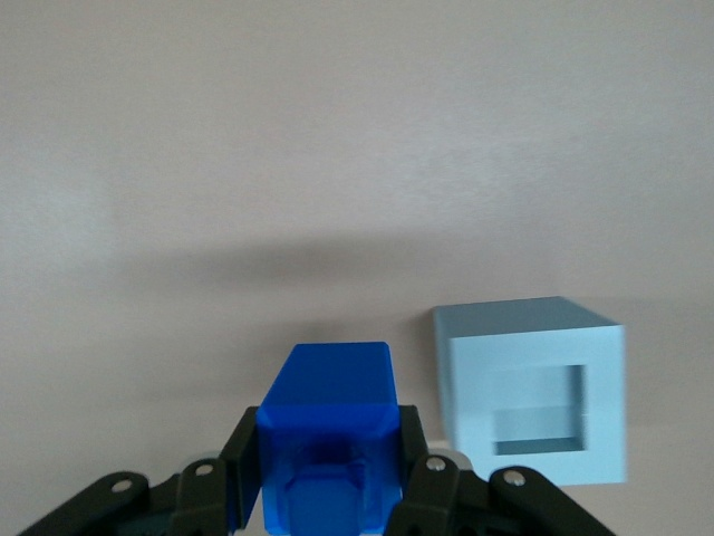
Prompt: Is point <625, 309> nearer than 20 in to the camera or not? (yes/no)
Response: Yes

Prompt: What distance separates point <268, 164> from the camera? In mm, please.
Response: Approx. 302 mm

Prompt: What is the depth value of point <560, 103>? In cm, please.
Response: Approx. 28.8 cm

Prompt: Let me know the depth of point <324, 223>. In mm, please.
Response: Approx. 306 mm

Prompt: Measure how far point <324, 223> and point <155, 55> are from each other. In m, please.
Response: Approx. 0.165 m

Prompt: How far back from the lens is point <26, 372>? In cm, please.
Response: Approx. 33.0 cm

